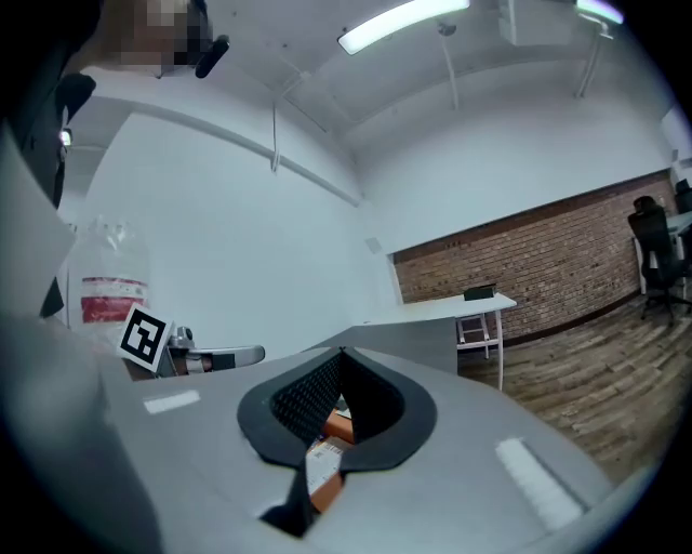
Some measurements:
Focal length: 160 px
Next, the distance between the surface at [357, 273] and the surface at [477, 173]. Approximately 1.7 m
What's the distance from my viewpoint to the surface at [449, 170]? Approximately 1.5 m
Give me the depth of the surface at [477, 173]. Approximately 1.3 m
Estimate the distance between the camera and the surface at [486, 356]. Approximately 1.3 m
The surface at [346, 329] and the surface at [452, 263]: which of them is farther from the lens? The surface at [452, 263]
